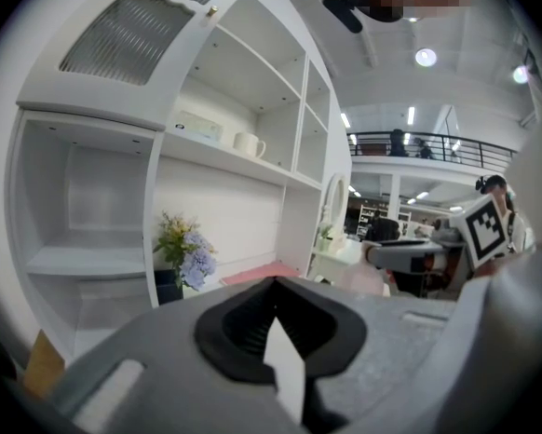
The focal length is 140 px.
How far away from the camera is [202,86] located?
0.366m

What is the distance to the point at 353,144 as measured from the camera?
360.6 centimetres

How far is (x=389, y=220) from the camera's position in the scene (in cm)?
179.4

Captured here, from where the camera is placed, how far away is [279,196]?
84.7cm

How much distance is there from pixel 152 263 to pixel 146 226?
0.074m

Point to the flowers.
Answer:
(182, 249)

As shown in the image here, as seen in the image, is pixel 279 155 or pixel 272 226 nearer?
pixel 279 155

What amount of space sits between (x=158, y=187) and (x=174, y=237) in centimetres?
17.2

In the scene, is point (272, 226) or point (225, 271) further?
point (272, 226)

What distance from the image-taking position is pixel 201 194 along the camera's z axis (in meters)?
0.495

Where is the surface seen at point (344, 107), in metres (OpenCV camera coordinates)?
(1.939, -2.830, 2.830)

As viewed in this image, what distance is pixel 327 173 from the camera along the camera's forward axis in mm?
1317

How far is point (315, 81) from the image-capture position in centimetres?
56.5

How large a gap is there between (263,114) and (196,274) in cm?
69.0

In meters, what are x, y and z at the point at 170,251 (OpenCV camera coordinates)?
(-0.321, 0.117, 0.390)

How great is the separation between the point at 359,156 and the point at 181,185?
4.210 meters

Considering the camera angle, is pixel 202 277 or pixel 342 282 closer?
pixel 342 282

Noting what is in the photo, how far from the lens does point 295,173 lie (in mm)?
497
